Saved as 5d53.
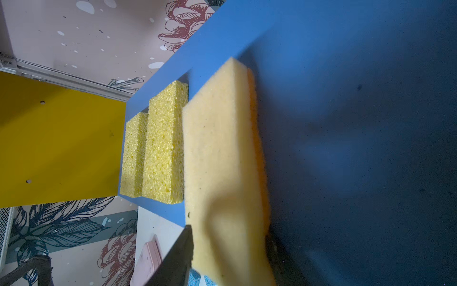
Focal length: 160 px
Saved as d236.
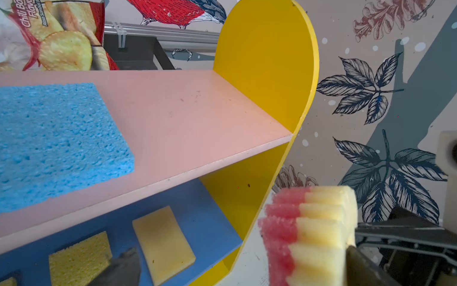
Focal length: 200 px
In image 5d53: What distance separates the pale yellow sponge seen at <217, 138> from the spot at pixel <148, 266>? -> 21.8 inches
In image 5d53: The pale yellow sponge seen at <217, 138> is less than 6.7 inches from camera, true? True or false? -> true
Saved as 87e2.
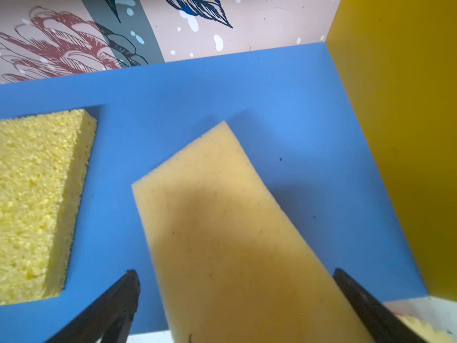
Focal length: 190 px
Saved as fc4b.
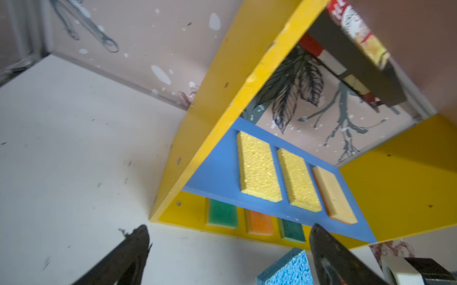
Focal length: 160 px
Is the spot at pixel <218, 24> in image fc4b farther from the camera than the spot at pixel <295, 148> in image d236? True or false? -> false
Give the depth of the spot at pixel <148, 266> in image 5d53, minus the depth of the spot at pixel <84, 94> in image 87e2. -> 11.3 inches
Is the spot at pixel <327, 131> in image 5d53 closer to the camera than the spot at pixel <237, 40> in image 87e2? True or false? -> true
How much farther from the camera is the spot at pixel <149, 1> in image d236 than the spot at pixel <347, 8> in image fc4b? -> 5.3 inches
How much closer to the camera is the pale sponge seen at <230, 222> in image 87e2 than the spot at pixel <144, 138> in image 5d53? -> 5.8 inches
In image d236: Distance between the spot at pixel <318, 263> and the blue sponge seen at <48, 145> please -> 7.0 inches
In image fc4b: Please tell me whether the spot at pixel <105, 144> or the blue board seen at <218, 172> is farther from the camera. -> the spot at pixel <105, 144>
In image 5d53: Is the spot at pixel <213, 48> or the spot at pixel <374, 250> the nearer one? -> the spot at pixel <374, 250>
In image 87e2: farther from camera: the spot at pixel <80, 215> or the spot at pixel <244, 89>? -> the spot at pixel <244, 89>
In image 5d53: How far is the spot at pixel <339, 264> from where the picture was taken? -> 2.8 inches
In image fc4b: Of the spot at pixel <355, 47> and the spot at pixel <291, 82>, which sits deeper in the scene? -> the spot at pixel <291, 82>
